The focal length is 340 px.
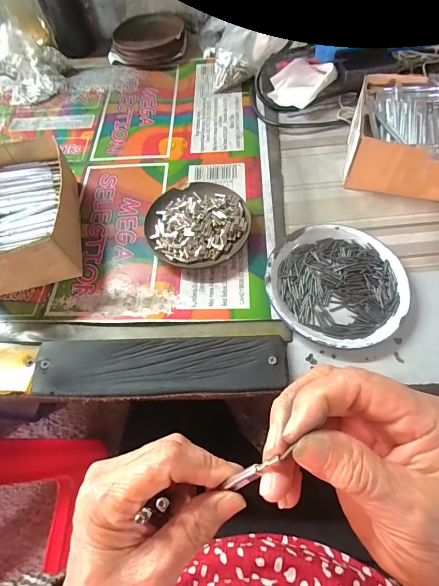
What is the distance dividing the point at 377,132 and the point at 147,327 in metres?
0.329

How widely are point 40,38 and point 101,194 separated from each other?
1.127 feet

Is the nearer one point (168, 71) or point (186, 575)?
point (186, 575)

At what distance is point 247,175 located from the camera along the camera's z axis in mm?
422

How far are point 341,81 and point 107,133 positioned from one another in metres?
0.341

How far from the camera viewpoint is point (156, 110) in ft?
1.618

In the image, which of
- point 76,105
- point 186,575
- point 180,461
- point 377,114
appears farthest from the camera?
point 76,105

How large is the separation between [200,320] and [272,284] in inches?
3.14

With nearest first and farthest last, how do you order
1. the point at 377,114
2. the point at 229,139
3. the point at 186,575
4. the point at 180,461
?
the point at 180,461
the point at 186,575
the point at 377,114
the point at 229,139

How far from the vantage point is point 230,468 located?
18.5 centimetres

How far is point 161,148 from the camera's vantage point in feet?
1.495

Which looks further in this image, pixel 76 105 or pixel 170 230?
pixel 76 105

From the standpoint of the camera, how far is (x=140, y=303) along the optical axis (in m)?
0.346

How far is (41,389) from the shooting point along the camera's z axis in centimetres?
30.6

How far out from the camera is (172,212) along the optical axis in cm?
38.0

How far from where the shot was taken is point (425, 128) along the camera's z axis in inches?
14.42

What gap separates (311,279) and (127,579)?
0.889ft

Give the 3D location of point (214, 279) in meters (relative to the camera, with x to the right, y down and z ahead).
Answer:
(-0.006, -0.014, 0.356)

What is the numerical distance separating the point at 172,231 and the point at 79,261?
10.6cm

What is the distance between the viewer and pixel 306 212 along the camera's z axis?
39.6 cm

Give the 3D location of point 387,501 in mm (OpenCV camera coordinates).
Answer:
(68, 85, 141)

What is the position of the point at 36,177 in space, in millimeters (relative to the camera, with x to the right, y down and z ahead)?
(-213, -134, 390)

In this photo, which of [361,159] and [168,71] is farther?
[168,71]
